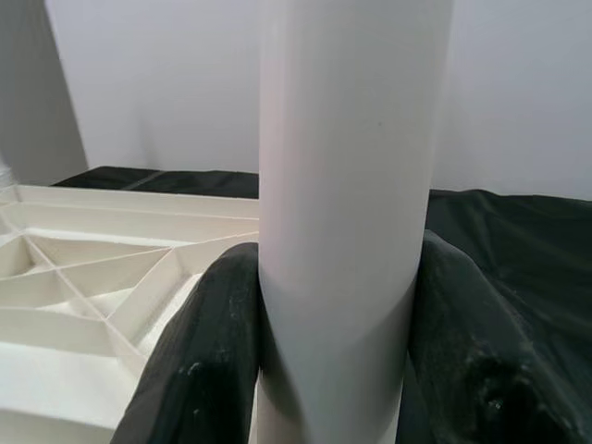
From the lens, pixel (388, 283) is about 6.8 cm away.
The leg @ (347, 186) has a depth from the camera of 6.2 cm.
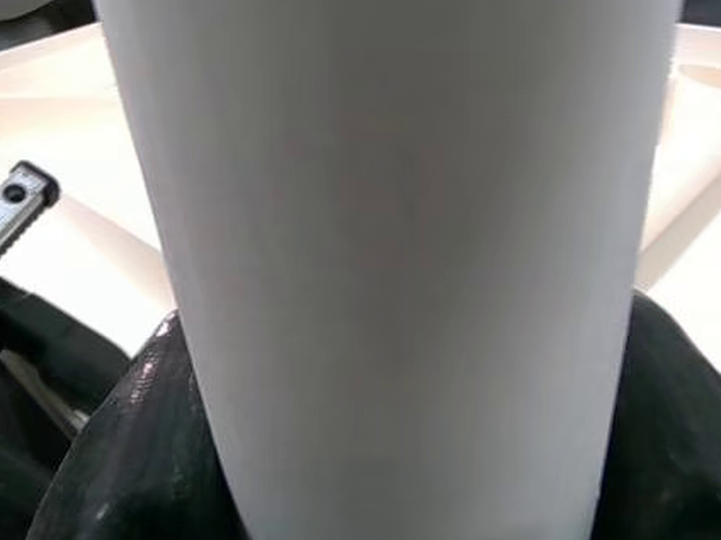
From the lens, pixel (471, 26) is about 4.4 cm away.
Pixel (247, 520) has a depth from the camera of 6.2 cm.
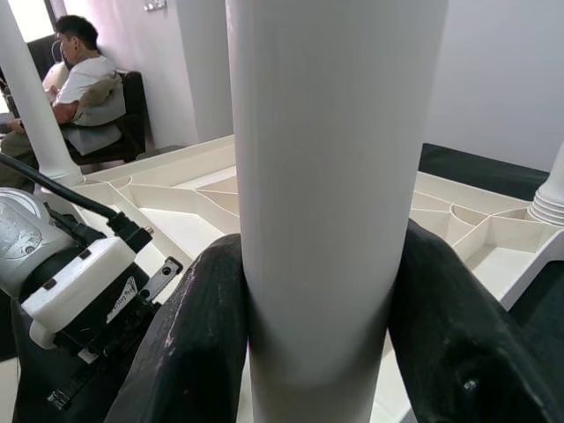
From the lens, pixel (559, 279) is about 36.6 cm away.
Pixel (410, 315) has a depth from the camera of 6.7 cm.
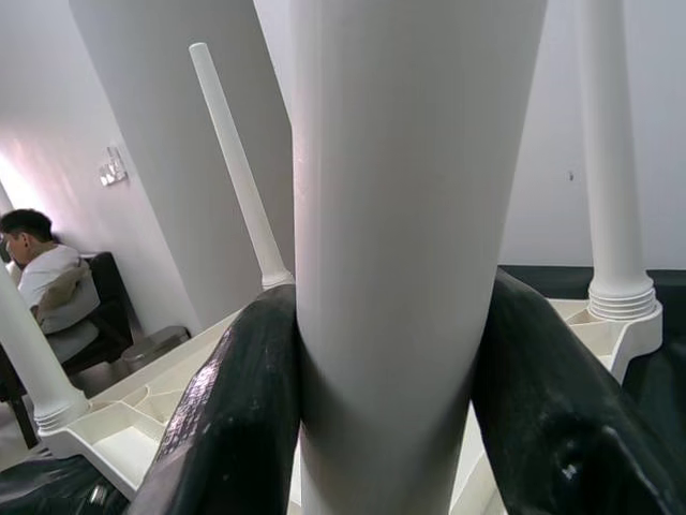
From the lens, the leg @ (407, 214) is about 6.0 cm away.
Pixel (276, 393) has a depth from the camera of 6.1 cm.
